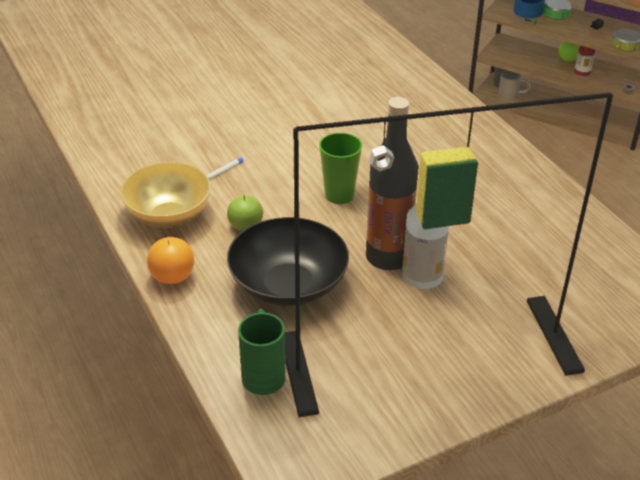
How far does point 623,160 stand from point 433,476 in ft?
4.477

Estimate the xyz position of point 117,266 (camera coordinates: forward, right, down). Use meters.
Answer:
(2.646, -0.546, 0.072)

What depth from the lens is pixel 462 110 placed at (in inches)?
46.82

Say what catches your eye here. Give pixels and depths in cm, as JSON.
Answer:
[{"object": "nut", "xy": [378, 154], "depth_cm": 119.3}, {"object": "cup", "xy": [340, 165], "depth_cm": 168.2}]

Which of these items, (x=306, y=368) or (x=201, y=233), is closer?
(x=306, y=368)

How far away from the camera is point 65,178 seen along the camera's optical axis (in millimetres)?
2942

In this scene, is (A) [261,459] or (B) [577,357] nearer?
(A) [261,459]

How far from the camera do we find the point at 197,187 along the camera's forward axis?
1.735m

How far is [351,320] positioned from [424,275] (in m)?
0.141

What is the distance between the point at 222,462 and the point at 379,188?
0.912m

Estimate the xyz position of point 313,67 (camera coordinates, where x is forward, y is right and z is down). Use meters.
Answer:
(2.108, -0.014, -0.371)

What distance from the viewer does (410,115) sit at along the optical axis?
117.9cm

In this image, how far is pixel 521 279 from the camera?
1.603 meters

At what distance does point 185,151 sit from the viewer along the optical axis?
1.869m

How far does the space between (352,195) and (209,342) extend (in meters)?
0.417

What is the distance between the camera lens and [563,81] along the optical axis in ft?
10.105

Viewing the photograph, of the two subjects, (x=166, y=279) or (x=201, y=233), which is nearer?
(x=166, y=279)

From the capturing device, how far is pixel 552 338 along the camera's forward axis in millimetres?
1486
